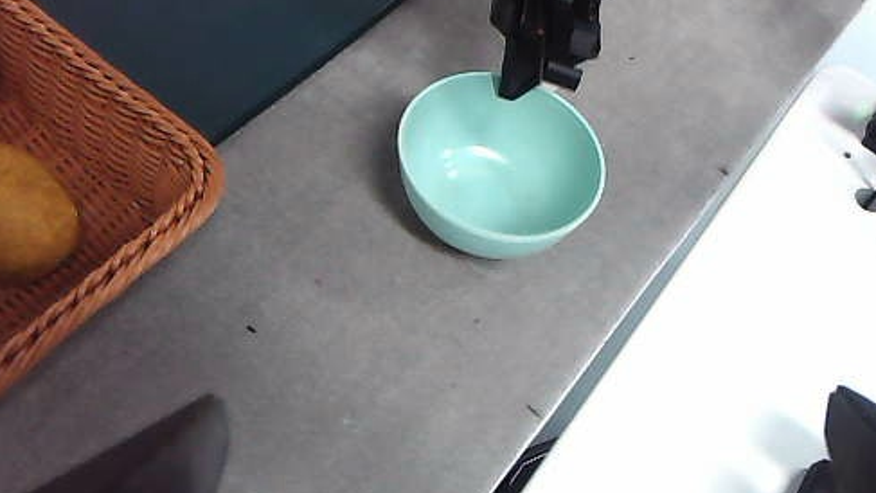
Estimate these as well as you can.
How far is the fingertip position from the golden fruit seen at (x=4, y=206)?
1) 70.2 centimeters 2) 36.3 centimeters
2
